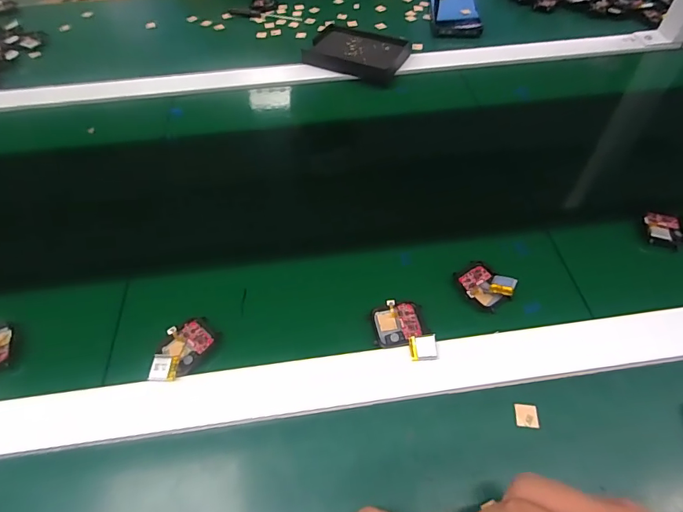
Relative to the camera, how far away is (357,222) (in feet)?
3.953

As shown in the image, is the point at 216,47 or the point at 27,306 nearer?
the point at 27,306

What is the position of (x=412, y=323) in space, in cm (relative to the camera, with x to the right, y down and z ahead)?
(6.0, 5.5, 35.9)

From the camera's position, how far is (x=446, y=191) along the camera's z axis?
3.593 feet

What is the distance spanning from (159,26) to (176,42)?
0.175ft

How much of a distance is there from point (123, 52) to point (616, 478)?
81.4 centimetres

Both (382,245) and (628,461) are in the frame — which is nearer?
(628,461)

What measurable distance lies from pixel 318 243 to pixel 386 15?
2.201 ft

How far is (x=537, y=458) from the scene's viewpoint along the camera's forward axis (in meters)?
0.305

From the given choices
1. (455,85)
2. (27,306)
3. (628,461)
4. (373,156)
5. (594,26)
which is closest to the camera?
(628,461)

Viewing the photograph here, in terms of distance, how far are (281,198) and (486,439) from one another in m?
0.961

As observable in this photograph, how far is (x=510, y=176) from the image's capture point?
987mm

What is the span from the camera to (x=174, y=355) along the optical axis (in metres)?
0.345

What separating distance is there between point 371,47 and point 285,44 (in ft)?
0.484

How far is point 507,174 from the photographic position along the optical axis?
0.989 metres

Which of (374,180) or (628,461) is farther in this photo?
(374,180)

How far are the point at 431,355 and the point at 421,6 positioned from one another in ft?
2.104

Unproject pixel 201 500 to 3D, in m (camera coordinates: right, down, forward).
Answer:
(-0.094, 0.163, 0.301)

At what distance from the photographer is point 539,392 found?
0.324m

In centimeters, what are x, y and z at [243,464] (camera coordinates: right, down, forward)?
(-6.9, 14.6, 31.3)

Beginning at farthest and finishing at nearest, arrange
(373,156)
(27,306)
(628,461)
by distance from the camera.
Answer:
(373,156)
(27,306)
(628,461)

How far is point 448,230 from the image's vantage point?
1118 mm

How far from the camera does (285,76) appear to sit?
1.945 feet
